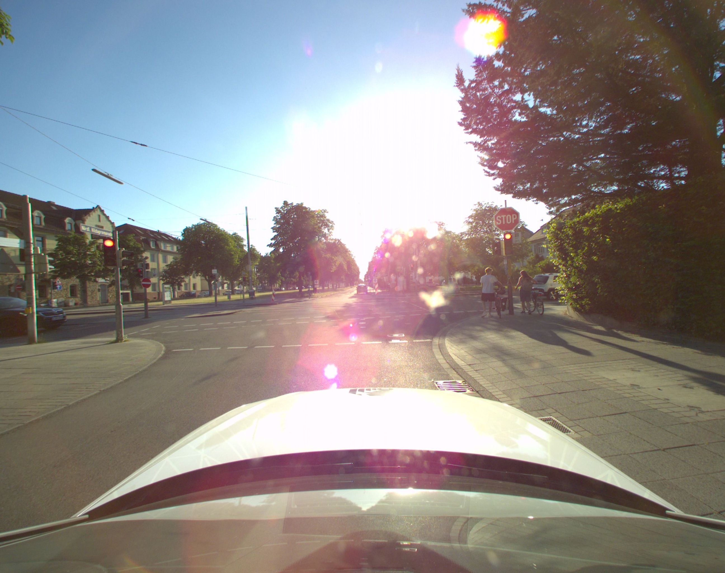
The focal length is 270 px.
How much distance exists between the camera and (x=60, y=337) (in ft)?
34.0

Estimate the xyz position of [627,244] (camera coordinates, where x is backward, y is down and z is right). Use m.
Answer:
(-5.74, -0.85, 5.51)

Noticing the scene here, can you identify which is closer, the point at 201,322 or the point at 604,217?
the point at 604,217

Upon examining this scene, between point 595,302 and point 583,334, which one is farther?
point 595,302

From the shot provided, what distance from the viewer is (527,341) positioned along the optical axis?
602 centimetres

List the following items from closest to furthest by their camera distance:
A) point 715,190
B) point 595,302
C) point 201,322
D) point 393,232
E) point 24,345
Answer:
point 715,190
point 595,302
point 24,345
point 201,322
point 393,232

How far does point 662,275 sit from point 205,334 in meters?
12.2

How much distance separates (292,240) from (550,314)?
1286 inches

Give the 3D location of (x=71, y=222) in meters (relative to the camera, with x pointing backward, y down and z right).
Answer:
(-44.24, -9.97, -48.34)

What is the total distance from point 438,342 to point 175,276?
2158 inches

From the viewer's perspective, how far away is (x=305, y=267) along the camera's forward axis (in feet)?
134

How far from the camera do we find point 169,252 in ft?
215

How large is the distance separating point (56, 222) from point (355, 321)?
59.1 metres

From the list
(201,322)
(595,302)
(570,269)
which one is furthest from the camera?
(201,322)

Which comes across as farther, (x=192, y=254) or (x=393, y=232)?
(x=192, y=254)

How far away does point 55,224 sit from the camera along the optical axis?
42.3m

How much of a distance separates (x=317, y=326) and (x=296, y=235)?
97.1 feet

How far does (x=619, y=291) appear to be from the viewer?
244 inches

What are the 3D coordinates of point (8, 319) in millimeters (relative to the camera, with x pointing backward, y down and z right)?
(-11064, 1385, -14658)

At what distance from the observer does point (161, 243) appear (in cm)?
6384

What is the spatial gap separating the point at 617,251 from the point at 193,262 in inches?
2530

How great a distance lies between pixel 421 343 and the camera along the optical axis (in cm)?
693

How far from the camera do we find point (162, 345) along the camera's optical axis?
7.58 meters
